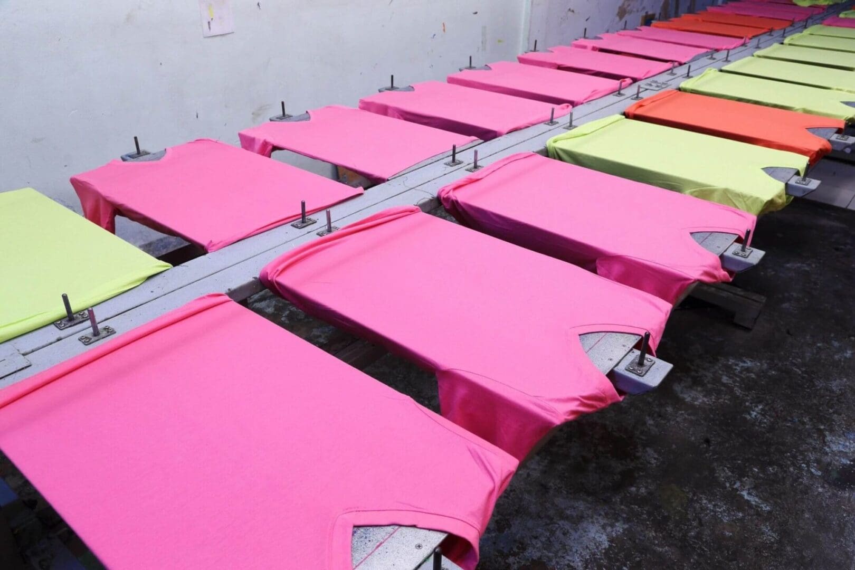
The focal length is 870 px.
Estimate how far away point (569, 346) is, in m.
1.289
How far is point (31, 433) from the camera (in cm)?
111.7
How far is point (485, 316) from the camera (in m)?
1.355
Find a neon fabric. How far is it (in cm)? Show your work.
Location: (469, 319)
Edges: (288, 254), (620, 397)
Size in pixels = √((620 - 288)² + (397 - 254)²) = 361 px
Actual size ≈ 57.0 cm
Depth = focal length × actual size / size in pixels = 870 × 57.0 / 361 = 137.4 cm
